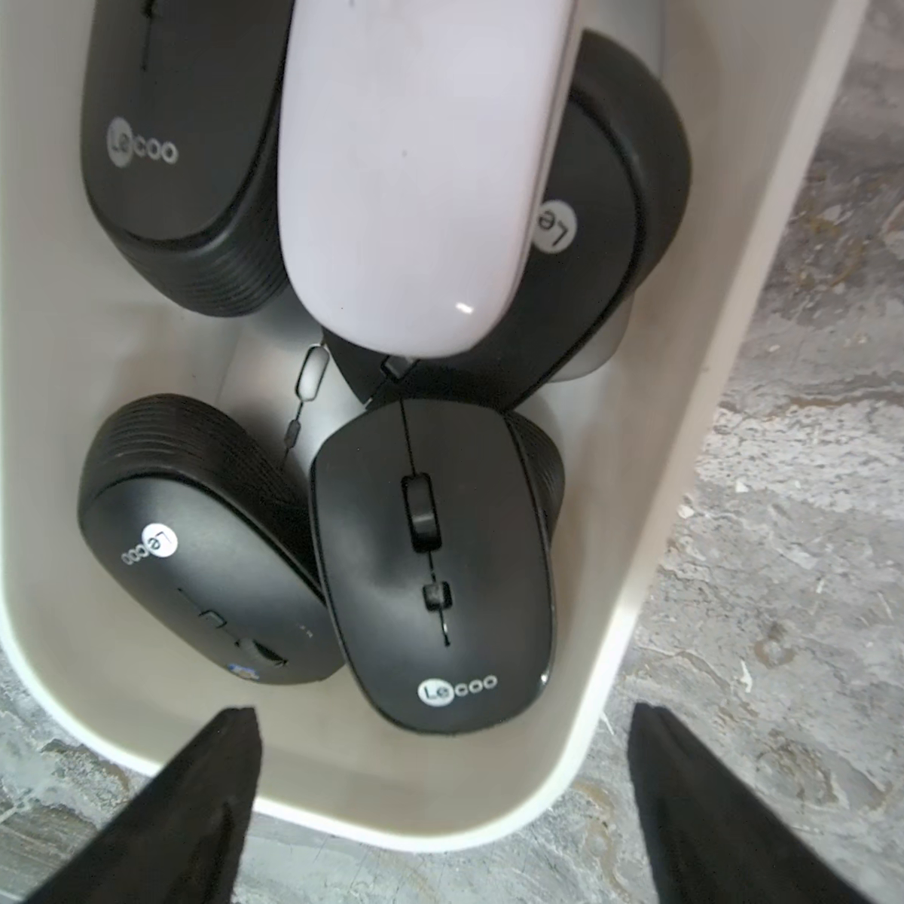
lateral correction for the black mouse near column 614, row 181 - right
forward gap from the fingertips along the approach axis to the white mouse near column 411, row 155 - 1.4 in
fingertip plane to the black mouse near column 614, row 181 - 2.1 in
Camera frame vertical offset sign from the gripper's centerline for the white mouse near column 411, row 155 - up
the white mouse near column 411, row 155 lateral offset from jaws - left: 0.3 in
